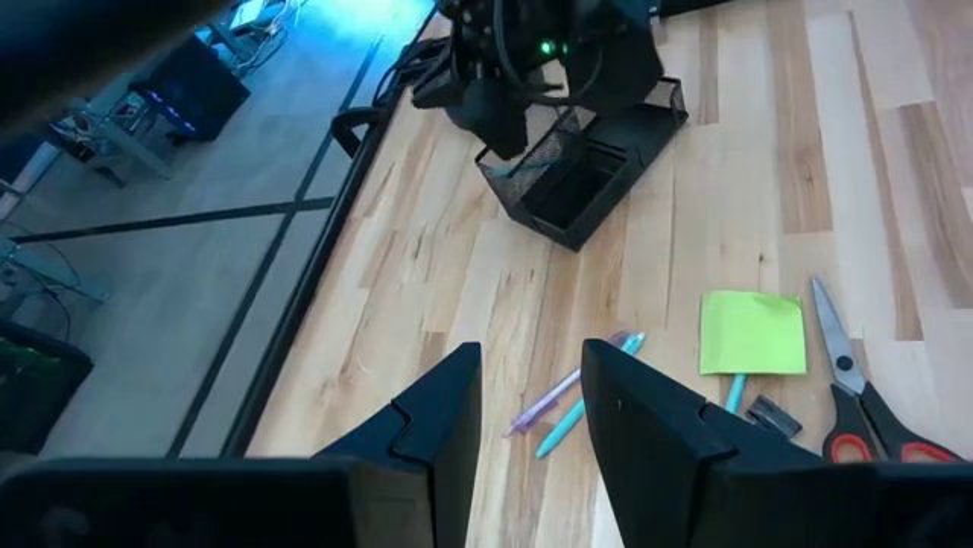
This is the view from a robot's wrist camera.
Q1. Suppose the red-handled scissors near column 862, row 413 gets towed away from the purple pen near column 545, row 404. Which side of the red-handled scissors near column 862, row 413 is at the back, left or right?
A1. left

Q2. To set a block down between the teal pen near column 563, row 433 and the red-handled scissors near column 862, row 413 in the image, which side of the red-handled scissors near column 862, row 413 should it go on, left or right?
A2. left

